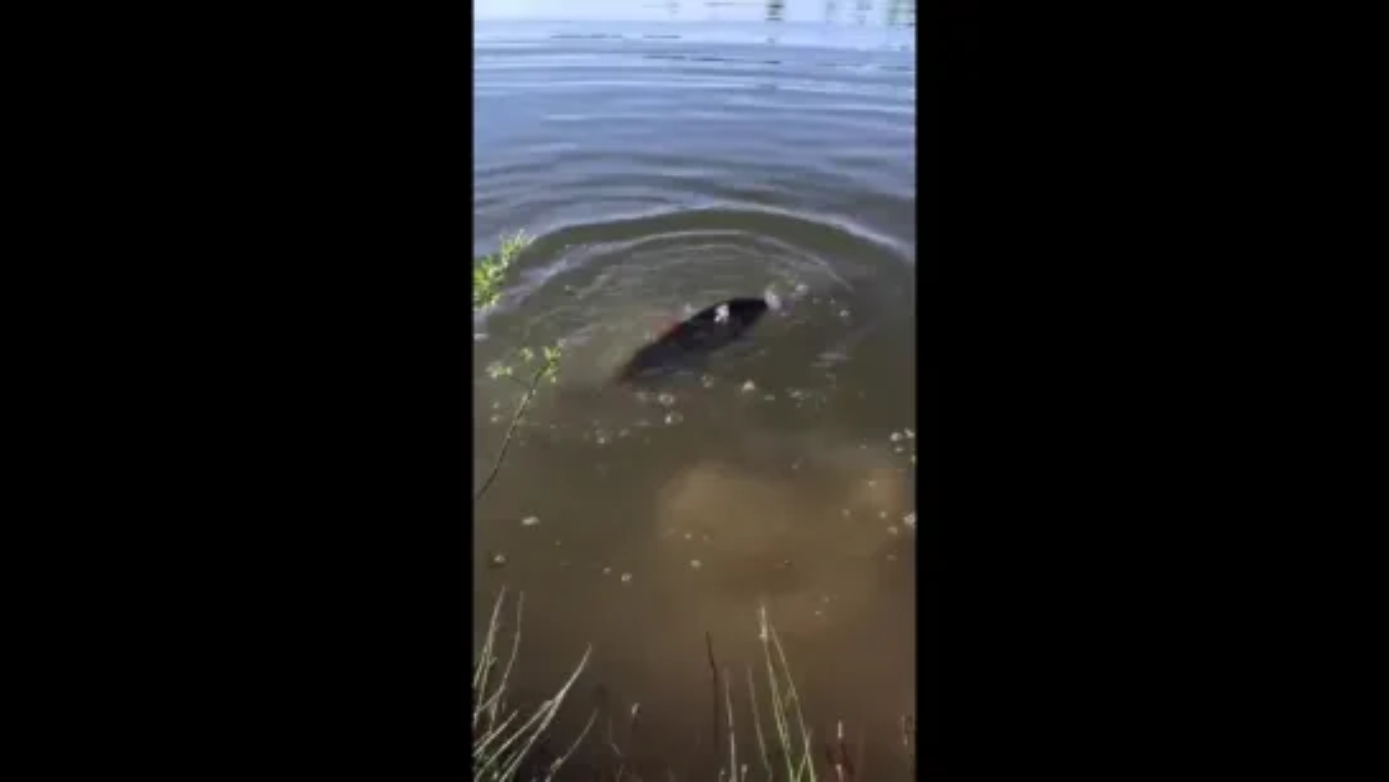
How far into the scene is the small twig in water at [510, 431], counting from the camera?
around 4.52 meters
